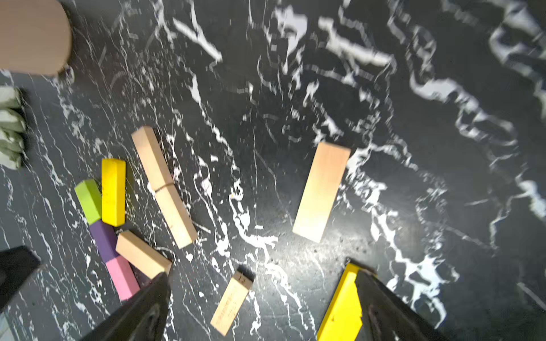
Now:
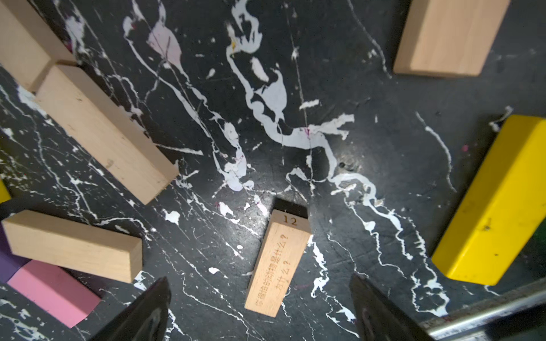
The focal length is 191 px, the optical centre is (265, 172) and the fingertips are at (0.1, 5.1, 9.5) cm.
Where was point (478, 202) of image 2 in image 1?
[333, 304]
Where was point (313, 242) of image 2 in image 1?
[254, 297]
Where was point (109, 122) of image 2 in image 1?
[176, 209]
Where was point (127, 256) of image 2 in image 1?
[162, 269]
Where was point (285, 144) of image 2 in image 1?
[246, 241]
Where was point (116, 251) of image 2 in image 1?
[158, 265]
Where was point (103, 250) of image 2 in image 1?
[153, 262]
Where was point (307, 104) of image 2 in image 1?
[258, 227]
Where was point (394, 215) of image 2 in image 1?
[297, 296]
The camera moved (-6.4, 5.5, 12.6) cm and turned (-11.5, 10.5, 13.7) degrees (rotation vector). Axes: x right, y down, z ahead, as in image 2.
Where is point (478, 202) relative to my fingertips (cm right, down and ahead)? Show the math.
Same point in image 1: (333, 304)
Lens distortion: small
Corrected for the turn = (333, 304) rotated by (11.5, -10.5, -13.7) degrees = (312, 236)
Parallax in x = 312 − 478 = -166 px
Pixels from centre = 312 − 265 = 47 px
Depth = (focal length × move right − pixels from centre × move ahead) ÷ parallax = (191 × (-6.4) − 47 × 12.6) ÷ (-166) = (-1222.4 − 592.2) ÷ (-166) = -1814.6 ÷ (-166) = 10.9 cm
Right of the camera = (x − centre x) × depth ÷ focal length = (478 − 265) × 10.9 ÷ 191 = 12.2 cm
Down from the camera = (y − centre y) × depth ÷ focal length = (202 − 172) × 10.9 ÷ 191 = 1.7 cm
From the fingertips = (right, down, depth) − fingertips = (12.2, 1.7, 10.9) − (0.1, 5.1, 9.5) = (12.1, -3.4, 1.4) cm
Would the fingertips close on that exact spot? no
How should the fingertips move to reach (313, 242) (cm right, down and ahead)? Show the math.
Same point in image 1: (254, 297)
Lens distortion: small
Corrected for the turn = (254, 297) rotated by (11.5, -10.5, -13.7) degrees = (245, 253)
Parallax in x = 245 − 313 = -68 px
Pixels from centre = 245 − 265 = -20 px
Depth = (focal length × move right − pixels from centre × move ahead) ÷ parallax = (191 × (-6.4) − (-20) × 12.6) ÷ (-68) = (-1222.4 − (-252)) ÷ (-68) = -970.4 ÷ (-68) = 14.3 cm
Right of the camera ≈ 3.6 cm
Down from the camera ≈ 4.8 cm
From the fingertips = (right, down, depth) − fingertips = (3.6, 4.8, 14.3) − (0.1, 5.1, 9.5) = (3.5, -0.3, 4.8) cm
Would the fingertips close on that exact spot? no
